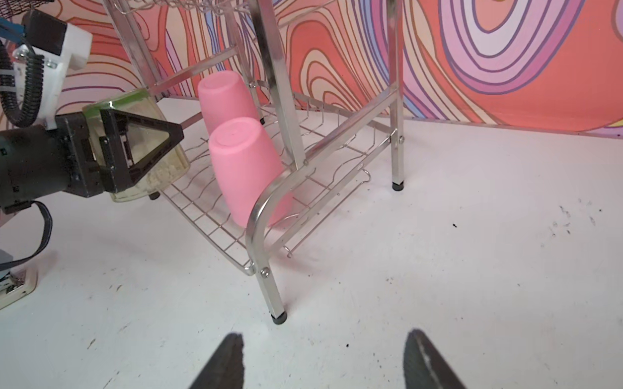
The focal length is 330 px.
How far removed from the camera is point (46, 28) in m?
0.270

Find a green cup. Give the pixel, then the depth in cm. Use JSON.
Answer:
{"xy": [170, 166], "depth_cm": 35.2}

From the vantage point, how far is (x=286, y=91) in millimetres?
251

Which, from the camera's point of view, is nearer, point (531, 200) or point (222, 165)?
point (222, 165)

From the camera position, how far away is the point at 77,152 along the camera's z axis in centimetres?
27.7

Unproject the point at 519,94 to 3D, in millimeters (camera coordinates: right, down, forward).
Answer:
(333, -152, 513)

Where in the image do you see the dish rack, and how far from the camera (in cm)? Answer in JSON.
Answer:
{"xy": [395, 43], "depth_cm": 33.5}

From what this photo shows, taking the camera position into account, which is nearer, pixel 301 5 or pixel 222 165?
pixel 222 165

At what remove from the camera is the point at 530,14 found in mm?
441

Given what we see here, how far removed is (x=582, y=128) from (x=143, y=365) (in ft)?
2.189

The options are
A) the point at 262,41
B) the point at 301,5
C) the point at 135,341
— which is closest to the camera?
the point at 262,41

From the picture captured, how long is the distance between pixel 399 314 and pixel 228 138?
246 mm

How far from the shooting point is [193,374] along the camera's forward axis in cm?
35.4

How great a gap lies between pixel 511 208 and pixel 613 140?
205 millimetres

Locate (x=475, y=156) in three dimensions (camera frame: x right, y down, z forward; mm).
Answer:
(245, -55, 490)

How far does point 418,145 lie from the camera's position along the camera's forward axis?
529 millimetres

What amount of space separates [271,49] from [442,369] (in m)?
0.206

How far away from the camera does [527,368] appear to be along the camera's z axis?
0.995 feet

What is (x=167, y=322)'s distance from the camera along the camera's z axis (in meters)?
0.397
